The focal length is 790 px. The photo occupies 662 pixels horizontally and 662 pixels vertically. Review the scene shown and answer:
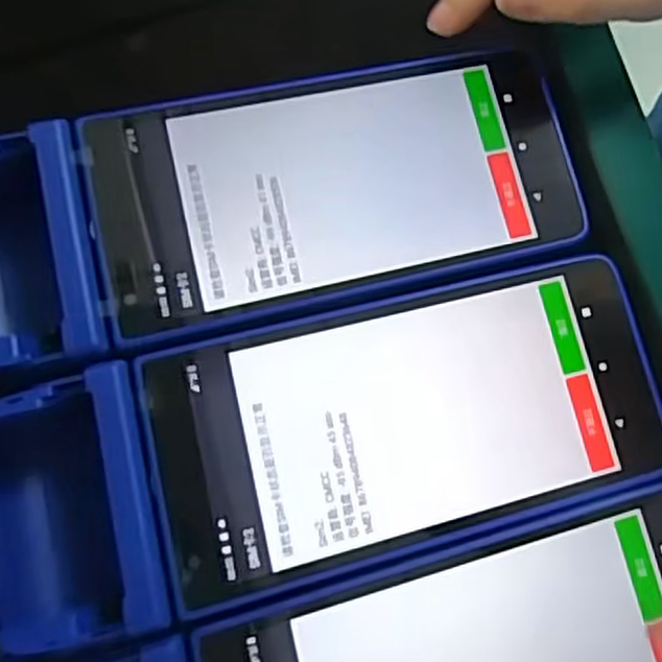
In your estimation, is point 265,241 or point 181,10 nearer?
point 265,241

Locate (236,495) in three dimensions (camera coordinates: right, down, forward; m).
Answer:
(-0.027, 0.049, 0.255)

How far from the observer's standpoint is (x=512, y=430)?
25.8cm

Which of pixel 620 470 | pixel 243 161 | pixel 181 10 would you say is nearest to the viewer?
pixel 620 470

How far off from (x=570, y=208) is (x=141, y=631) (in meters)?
0.188

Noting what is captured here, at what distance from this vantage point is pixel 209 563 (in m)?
0.251

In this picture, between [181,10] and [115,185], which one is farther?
[181,10]

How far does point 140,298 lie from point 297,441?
0.067 metres

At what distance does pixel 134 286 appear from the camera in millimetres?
268

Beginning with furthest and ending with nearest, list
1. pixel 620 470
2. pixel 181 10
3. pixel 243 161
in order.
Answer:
pixel 181 10, pixel 243 161, pixel 620 470

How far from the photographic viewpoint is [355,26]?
0.346m

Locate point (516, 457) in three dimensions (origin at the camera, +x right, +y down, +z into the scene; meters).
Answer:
(0.061, 0.042, 0.256)

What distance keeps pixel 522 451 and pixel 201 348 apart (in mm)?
108

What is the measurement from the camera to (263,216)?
272 millimetres

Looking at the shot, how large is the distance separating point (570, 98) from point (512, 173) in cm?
5.3

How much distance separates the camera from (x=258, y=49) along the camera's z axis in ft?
1.148

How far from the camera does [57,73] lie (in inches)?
13.65

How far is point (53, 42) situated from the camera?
0.337 meters

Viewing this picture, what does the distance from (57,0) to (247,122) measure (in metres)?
0.109

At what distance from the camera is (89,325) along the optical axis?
0.264 metres

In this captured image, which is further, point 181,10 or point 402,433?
point 181,10

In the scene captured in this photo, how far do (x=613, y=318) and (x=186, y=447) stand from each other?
0.475 feet

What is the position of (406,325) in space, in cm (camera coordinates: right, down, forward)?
(2.6, -0.2, 26.5)
